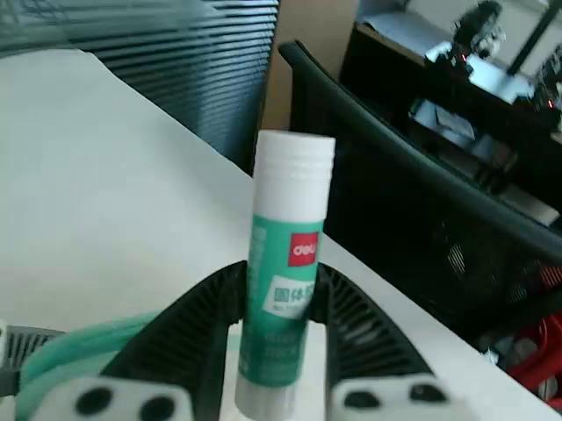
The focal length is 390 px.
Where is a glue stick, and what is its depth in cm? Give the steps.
Pixel: (285, 254)
Opposite edges: (247, 273), (315, 281)
Size in the image = sqrt((315 - 247)**2 + (281 - 273)**2) = 68 px
True size ~ 2.1 cm
Distance = focal length * true size / size in the image = 390 * 2.1 / 68 = 12.0 cm
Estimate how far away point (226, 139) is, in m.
1.410
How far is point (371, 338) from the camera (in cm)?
9.7
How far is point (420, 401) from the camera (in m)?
0.077
